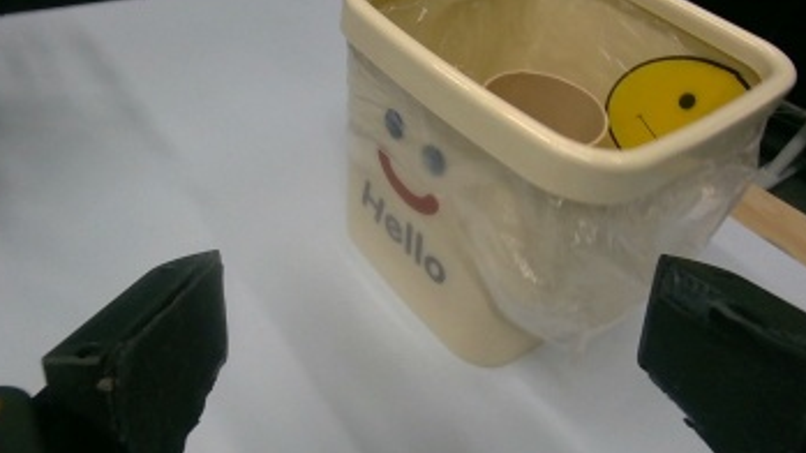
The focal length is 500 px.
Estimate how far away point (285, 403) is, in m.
0.25
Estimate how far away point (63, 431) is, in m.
0.06
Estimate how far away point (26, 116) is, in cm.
36.6
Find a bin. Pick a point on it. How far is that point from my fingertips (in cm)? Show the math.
Where the fingertips would meet: pixel (422, 285), depth: about 11.2 cm
Bin: pixel (541, 174), depth: about 16.6 cm
Ahead = object depth - fingertip depth = 16.6 - 11.2 = 5.4 cm
Right of the fingertips: about 4.4 cm
Down from the fingertips: about -3.3 cm
Straight-line distance = sqrt(ahead^2 + right^2 + down^2) = sqrt(5.4^2 + 4.4^2 + (-3.3)^2) = 7.7 cm
